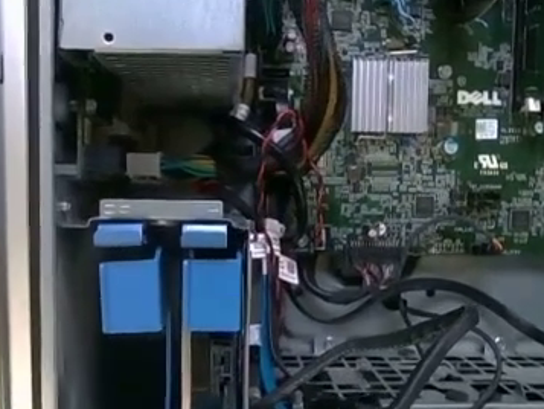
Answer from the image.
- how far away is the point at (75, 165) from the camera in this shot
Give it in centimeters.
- approx. 22.1 cm
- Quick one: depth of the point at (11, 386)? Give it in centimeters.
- approx. 35.8 cm
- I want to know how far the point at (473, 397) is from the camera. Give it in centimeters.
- approx. 29.5 cm
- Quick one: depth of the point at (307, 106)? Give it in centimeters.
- approx. 29.3 cm
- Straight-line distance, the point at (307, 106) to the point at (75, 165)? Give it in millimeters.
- approx. 119 mm
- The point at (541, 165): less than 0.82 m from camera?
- yes
